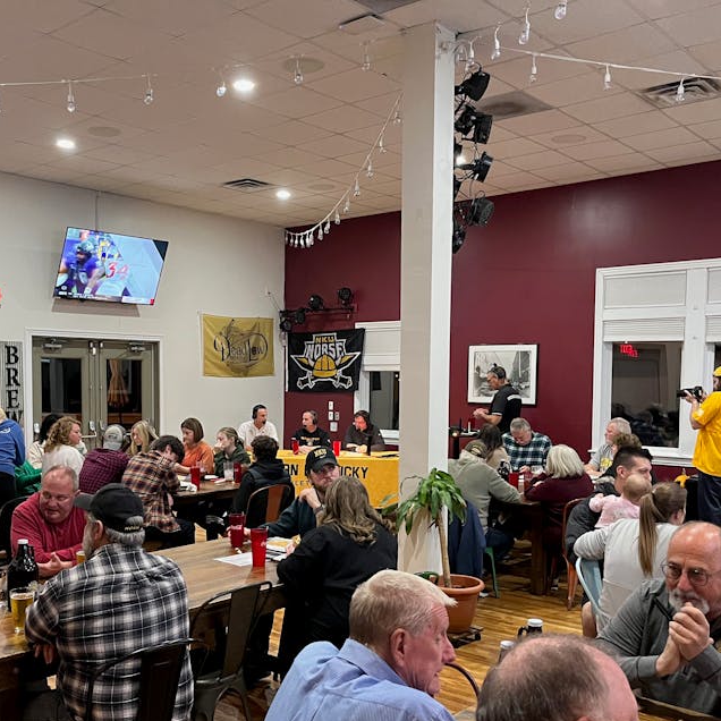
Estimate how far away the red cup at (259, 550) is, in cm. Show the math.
Opposite edges: (258, 527), (258, 568)
Actual size: about 19.8 cm
Size in pixels = 568 - 527 = 41 px
Focal length: about 840 px
Distance = focal length * actual size / size in pixels = 840 * 19.8 / 41 = 405.7 cm
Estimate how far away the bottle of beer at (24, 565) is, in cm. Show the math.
Opposite edges: (22, 539), (22, 590)
Actual size: about 20.3 cm
Size in pixels = 590 - 539 = 51 px
Distance = focal length * actual size / size in pixels = 840 * 20.3 / 51 = 334.4 cm
